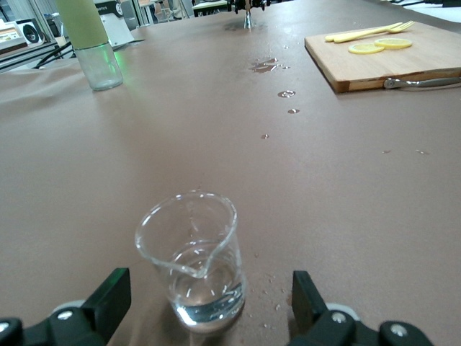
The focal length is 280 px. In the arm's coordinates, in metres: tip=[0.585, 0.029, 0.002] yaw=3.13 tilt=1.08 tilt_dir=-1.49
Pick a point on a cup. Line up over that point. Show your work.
Cup: at (191, 259)
Where the gripper would land: (213, 275)
Gap right in the image ≈ -0.017 m
Gap up in the image ≈ 0.018 m
Image right, in the arm's axes = (cos(yaw), sin(yaw)) = (cos(3.13), sin(3.13)) = (-1.000, 0.012)
Image up, in the arm's axes = (-sin(yaw), cos(yaw)) = (-0.012, -1.000)
Move = gap right * image right + gap up * image up = -0.017 * (-1.000, 0.012) + 0.018 * (-0.012, -1.000) = (0.017, -0.018) m
New position = tip + move = (0.585, 0.029) + (0.017, -0.018) = (0.602, 0.011) m
Length of the move = sqrt(0.017^2 + (-0.018)^2) = 0.025 m
Lined up before the move (within 0.02 m)? 0.025 >= 0.02, so no
